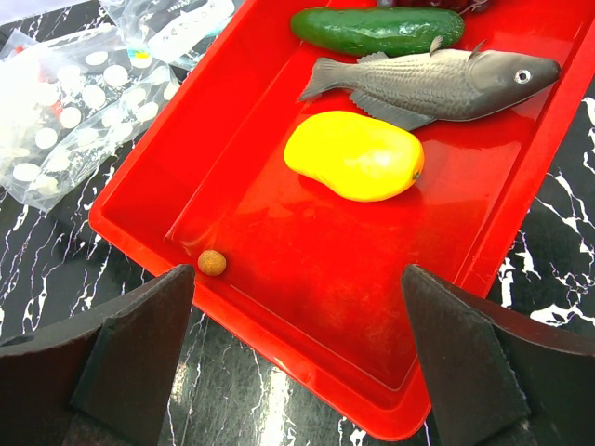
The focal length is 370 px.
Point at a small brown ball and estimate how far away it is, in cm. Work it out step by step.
Pixel: (211, 260)
Edges: (198, 262), (225, 262)
Apparent size = 225 − 198 = 27 px
Real size ≈ 2.3 cm
Distance from the camera = focal length × real size ÷ apparent size = 370 × 2.3 ÷ 27 = 31.5 cm
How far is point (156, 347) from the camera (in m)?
0.111
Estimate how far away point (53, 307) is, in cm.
37.8
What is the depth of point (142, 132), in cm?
44.0
